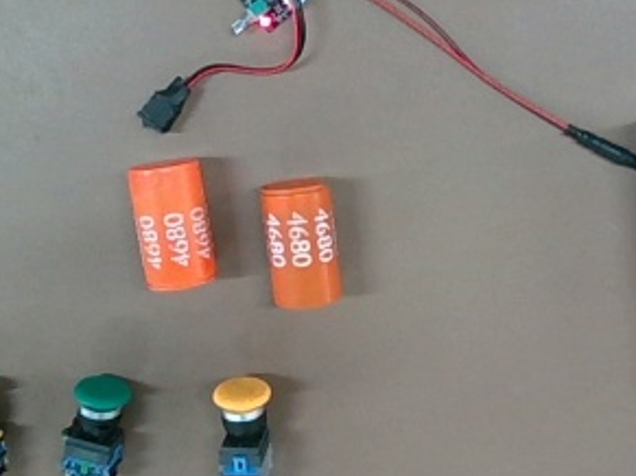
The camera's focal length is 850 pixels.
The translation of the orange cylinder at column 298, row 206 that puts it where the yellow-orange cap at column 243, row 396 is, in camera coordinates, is 4.3 cm left, 12.9 cm down and 4.0 cm forward.
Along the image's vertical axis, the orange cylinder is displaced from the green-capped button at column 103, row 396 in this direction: up.
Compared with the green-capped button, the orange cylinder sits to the right in the photo.
